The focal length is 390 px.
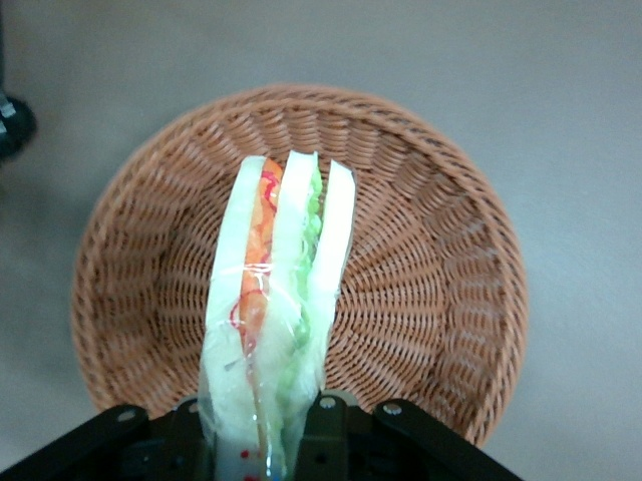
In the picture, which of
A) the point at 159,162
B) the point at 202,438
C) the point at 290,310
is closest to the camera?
the point at 202,438

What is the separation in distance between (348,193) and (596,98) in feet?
0.88

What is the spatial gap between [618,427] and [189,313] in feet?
1.16

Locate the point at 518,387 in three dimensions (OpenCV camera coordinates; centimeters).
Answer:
(15.6, 11.4, 31.1)

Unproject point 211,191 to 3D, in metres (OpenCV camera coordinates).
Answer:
(-0.082, -0.039, 0.282)

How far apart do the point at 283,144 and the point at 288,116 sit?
0.02 meters

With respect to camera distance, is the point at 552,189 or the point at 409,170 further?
the point at 552,189

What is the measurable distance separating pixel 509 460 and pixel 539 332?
10.9 centimetres

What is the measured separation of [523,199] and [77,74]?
350 mm

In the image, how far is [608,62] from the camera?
0.957 ft

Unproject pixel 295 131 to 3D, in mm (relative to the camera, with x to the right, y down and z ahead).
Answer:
(-19, -76, 258)

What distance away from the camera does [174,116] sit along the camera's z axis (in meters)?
0.29

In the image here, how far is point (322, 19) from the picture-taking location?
288 mm

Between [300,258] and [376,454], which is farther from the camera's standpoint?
[300,258]

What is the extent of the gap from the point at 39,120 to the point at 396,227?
279mm

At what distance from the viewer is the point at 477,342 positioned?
270 mm

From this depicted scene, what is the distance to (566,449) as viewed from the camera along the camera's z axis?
315 millimetres

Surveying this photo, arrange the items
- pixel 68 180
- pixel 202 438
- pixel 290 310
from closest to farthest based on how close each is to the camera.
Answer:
pixel 202 438, pixel 290 310, pixel 68 180

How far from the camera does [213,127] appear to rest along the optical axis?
0.24 meters

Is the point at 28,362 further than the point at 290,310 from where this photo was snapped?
Yes

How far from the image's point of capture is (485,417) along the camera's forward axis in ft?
0.84

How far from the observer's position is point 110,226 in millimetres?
243

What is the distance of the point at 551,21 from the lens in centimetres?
28.9
